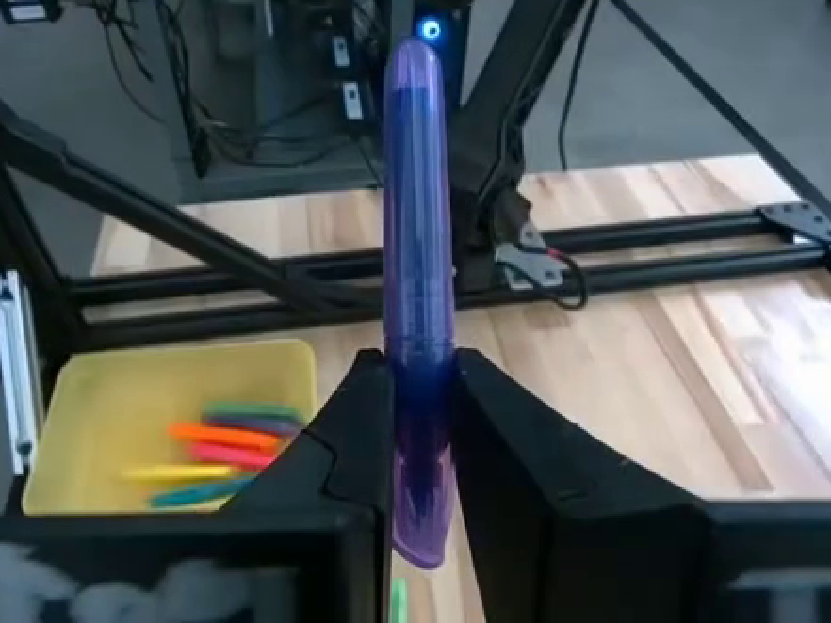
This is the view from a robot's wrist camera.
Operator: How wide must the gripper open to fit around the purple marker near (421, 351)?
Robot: 1.1 cm
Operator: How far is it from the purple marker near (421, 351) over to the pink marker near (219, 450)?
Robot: 40.7 cm
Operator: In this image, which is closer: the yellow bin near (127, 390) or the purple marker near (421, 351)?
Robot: the purple marker
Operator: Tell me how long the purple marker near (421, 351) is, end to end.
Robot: 9.0 cm
